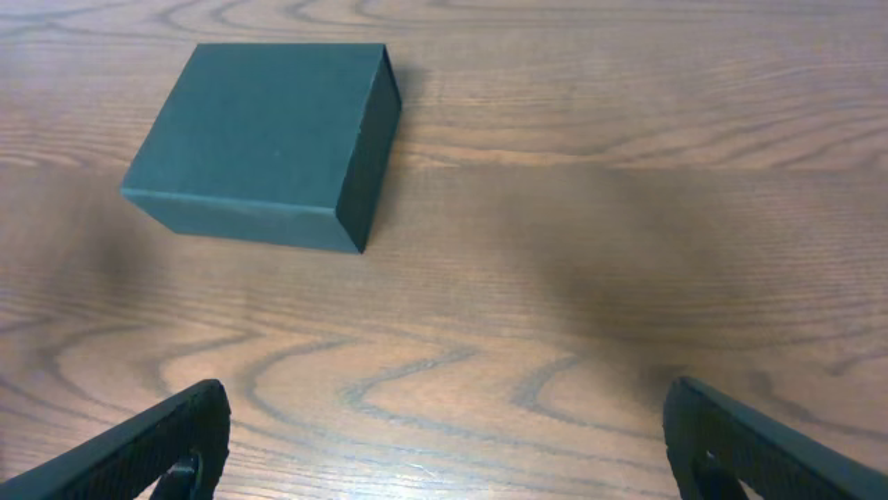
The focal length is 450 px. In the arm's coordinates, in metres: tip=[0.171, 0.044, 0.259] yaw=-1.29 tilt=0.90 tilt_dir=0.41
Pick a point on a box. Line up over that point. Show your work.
Box: pixel (257, 168)
Spot straight below the gripper: (495, 453)
Gap right in the image ~ -0.182 m
Gap up in the image ~ 0.210 m
Image right, in the arm's axes = (cos(yaw), sin(yaw)) = (cos(-1.29), sin(-1.29)) = (0.277, -0.961)
Image up, in the arm's axes = (-sin(yaw), cos(yaw)) = (0.961, 0.277)
Move = gap right * image right + gap up * image up = -0.182 * (0.277, -0.961) + 0.210 * (0.961, 0.277) = (0.151, 0.233) m
New position = tip + move = (0.171, 0.044) + (0.151, 0.233) = (0.322, 0.277) m
Length of the move = sqrt(0.151**2 + 0.233**2) = 0.278 m
Lined up to begin with (within 0.02 m)? 0.278 >= 0.02, so no
